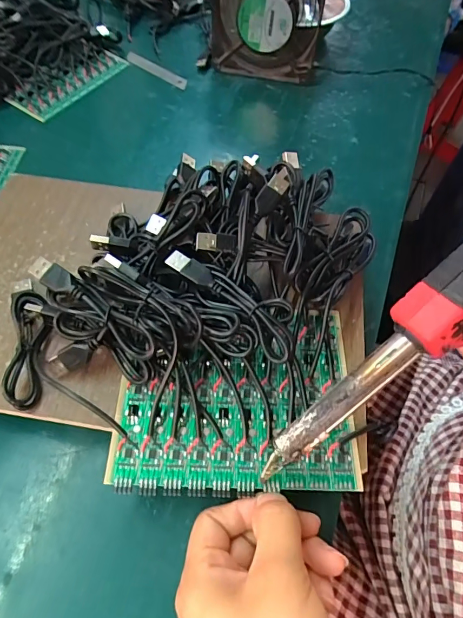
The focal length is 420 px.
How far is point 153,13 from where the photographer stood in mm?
555

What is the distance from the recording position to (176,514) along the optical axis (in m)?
0.252

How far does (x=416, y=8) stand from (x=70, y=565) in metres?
0.776

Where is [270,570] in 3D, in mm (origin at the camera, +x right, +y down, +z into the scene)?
(17, 112, 178)

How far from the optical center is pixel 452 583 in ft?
0.745

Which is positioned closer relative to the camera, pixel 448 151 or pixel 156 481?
pixel 156 481

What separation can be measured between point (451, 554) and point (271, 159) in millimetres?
364

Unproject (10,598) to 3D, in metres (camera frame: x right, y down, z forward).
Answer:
(-0.121, 0.158, 0.227)

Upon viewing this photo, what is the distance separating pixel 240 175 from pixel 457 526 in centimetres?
27.4

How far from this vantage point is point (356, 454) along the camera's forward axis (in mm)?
241

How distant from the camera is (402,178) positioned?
0.418 metres

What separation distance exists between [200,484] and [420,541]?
0.173 metres

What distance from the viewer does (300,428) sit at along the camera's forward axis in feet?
0.686

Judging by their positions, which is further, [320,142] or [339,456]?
[320,142]

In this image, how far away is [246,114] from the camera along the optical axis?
18.65 inches

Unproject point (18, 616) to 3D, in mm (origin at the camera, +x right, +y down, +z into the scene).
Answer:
(-114, 164, 222)

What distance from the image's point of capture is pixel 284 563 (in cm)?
18.0

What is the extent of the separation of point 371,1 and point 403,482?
0.647m

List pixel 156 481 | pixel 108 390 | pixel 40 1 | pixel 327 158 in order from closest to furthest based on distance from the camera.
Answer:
pixel 156 481
pixel 108 390
pixel 327 158
pixel 40 1

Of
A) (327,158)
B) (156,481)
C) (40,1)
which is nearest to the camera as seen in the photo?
(156,481)

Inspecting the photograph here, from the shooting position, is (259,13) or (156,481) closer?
(156,481)

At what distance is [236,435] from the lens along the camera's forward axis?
24.4cm

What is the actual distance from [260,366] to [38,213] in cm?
21.9
